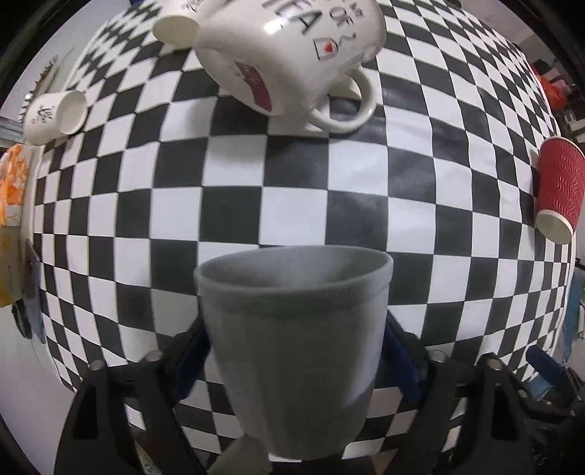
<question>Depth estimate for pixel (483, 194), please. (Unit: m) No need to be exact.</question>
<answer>0.14 m</answer>
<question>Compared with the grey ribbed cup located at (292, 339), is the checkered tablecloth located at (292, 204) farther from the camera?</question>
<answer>yes</answer>
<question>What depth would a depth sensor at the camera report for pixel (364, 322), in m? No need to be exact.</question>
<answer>0.07 m</answer>
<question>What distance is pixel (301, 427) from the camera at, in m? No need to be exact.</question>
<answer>0.07 m</answer>
